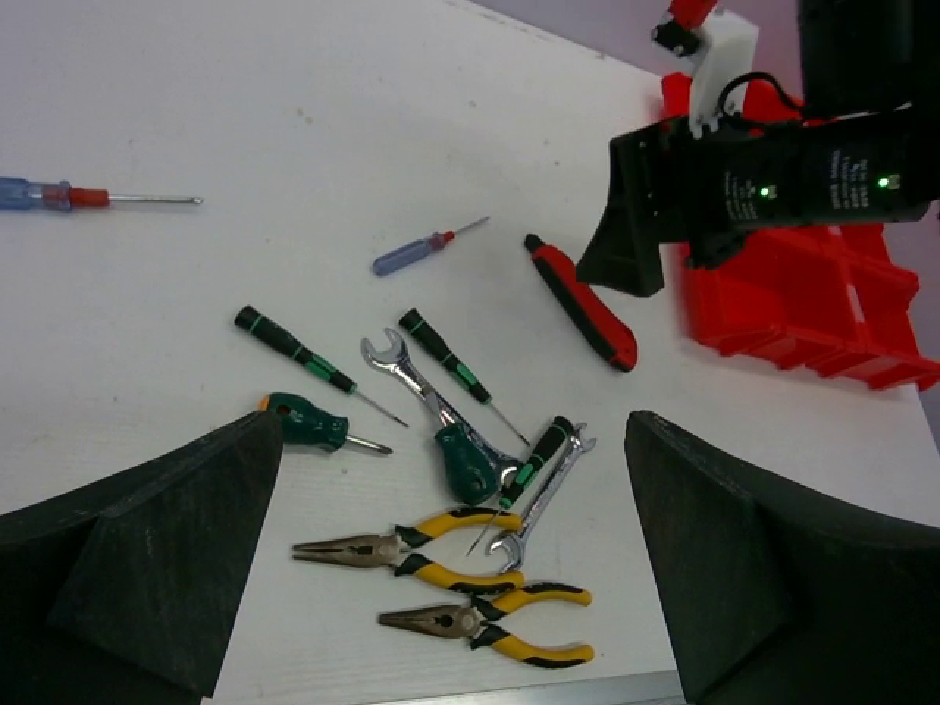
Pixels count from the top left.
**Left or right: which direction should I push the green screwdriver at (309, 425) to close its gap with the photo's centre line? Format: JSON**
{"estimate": "right"}

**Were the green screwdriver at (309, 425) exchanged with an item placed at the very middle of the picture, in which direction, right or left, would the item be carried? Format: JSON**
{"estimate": "left"}

